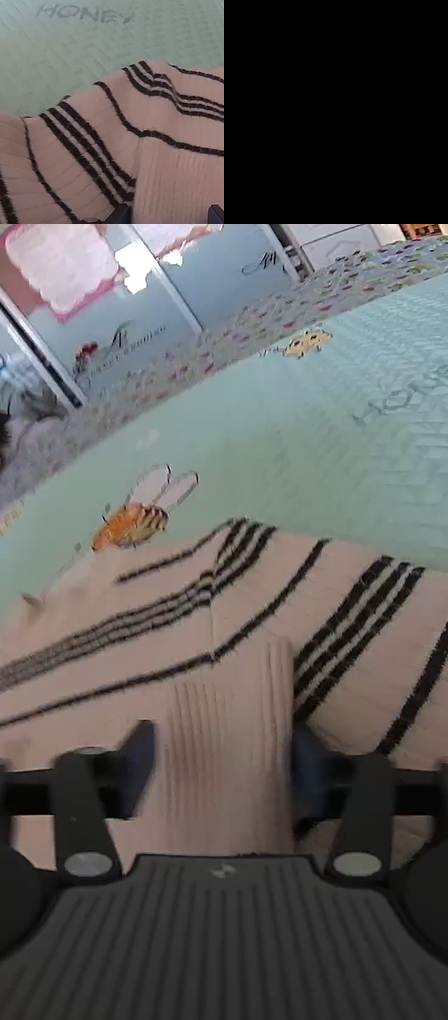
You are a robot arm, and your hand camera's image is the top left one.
Prompt: Can you measure the surface at (x=167, y=2) to the mint quilted bedspread near (x=54, y=46) (inches)? No need to be exact. Just the number.
Response: 10

Prompt: In the actual world, the surface at (x=152, y=130) is how far from the cream knit sweater near (x=208, y=156) (inches)? No need to be exact. Just the number.
Response: 2

Prompt: Along the viewing direction, how far away is the cream knit sweater near (x=208, y=156) (inches)? No need to be exact. Just the number.
Response: 7

